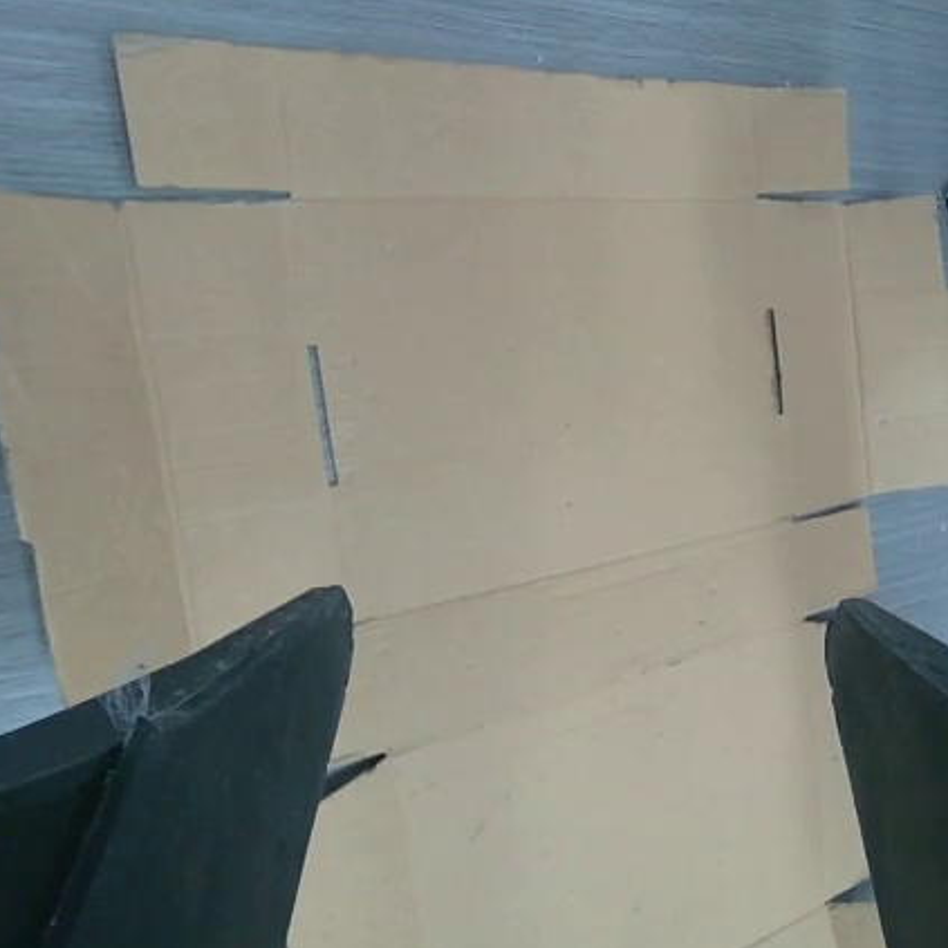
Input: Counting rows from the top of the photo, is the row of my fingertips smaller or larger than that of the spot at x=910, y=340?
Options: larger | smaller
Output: larger
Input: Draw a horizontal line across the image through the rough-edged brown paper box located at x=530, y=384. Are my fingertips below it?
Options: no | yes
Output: yes
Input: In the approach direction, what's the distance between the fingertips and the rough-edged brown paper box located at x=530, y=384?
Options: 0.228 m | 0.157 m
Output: 0.228 m
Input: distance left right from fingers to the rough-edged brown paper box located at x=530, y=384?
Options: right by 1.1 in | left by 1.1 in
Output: left by 1.1 in
